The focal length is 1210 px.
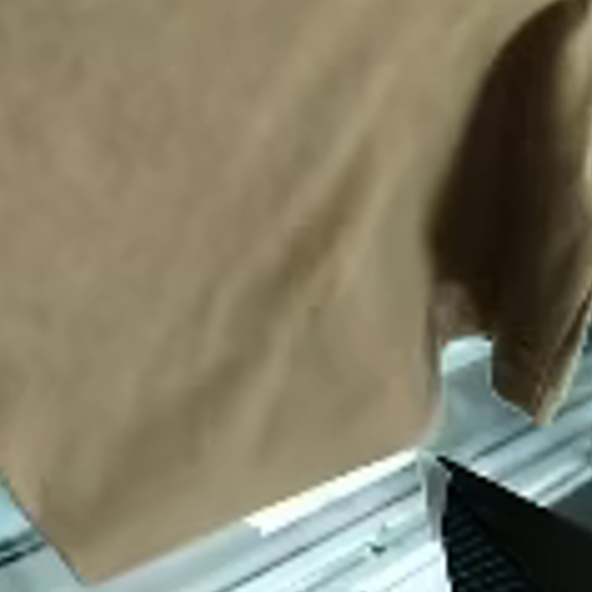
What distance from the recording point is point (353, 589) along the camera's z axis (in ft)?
1.169

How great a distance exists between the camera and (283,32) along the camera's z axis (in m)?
0.215

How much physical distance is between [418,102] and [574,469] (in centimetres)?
24.1

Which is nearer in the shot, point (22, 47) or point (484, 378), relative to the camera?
point (22, 47)

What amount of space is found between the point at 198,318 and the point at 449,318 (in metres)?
0.094

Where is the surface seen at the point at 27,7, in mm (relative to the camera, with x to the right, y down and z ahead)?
(-38, -41, 168)

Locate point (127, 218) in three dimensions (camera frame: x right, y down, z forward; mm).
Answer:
(-29, -13, 207)

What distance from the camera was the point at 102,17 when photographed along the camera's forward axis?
181 millimetres

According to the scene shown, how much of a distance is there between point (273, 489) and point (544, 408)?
0.078m

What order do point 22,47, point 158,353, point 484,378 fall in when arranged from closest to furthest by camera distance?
point 22,47 < point 158,353 < point 484,378

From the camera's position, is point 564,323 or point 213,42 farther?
point 564,323

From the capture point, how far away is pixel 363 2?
8.94 inches

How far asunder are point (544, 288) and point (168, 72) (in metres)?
0.127

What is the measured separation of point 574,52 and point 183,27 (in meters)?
0.112

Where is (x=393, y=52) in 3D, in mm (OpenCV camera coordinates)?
(19, -48, 243)

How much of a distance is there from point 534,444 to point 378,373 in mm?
171

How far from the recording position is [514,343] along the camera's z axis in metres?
0.306

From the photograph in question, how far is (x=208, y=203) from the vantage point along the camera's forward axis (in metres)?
0.222

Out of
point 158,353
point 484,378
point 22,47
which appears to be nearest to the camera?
point 22,47

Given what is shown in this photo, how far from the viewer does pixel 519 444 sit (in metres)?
0.434

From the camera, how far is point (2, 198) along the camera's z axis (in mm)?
182

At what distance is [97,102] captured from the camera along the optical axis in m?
0.188
